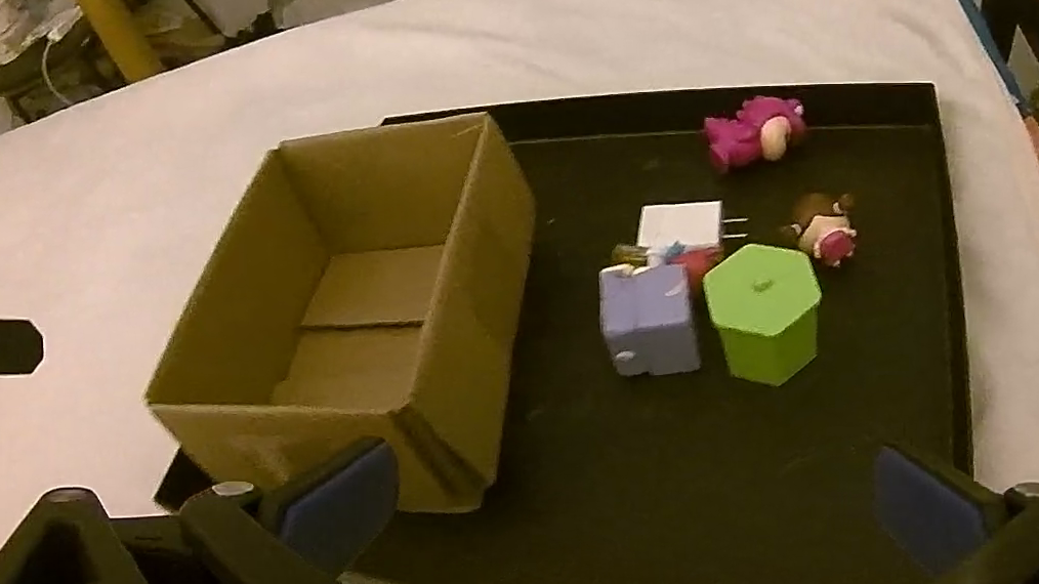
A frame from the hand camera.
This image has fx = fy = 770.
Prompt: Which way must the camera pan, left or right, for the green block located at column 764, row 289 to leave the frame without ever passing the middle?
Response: Left.

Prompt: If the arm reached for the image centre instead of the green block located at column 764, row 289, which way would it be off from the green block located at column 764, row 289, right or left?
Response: Left.

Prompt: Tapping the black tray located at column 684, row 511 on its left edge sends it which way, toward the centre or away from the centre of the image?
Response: Away from the centre.

